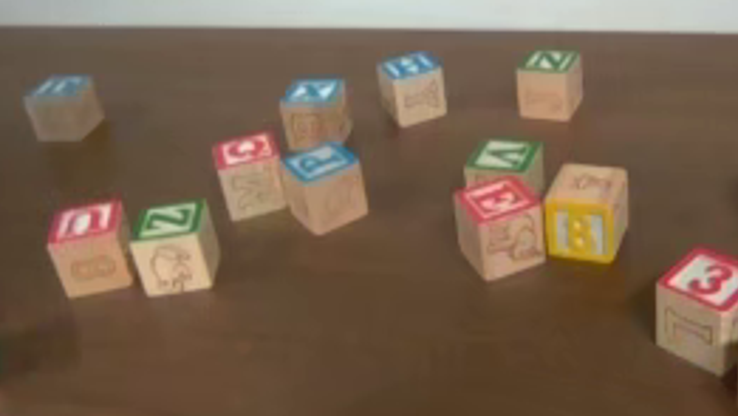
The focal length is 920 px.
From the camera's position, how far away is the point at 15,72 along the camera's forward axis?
70.5 centimetres

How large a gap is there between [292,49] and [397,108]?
159 mm

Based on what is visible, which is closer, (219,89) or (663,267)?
(663,267)

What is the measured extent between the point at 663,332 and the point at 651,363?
0.50 inches

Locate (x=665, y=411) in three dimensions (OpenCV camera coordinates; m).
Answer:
(0.107, 0.073, 0.323)

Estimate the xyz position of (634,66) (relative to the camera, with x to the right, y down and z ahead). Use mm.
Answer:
(168, -89, 560)

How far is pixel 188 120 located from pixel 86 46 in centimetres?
18.6

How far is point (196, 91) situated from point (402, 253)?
0.25 m

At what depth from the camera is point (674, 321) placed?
33.8 centimetres

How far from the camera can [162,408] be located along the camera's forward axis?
0.37 m

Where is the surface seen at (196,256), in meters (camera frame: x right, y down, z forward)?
(-0.075, 0.021, 0.424)

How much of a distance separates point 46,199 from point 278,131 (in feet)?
0.43

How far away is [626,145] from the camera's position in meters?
0.48

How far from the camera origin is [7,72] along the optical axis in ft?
2.32

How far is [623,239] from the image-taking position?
1.349ft

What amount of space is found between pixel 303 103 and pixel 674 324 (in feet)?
0.83

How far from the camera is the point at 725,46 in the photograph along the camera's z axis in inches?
22.18

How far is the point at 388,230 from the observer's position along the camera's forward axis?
1.478 feet

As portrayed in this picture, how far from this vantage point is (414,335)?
382 mm
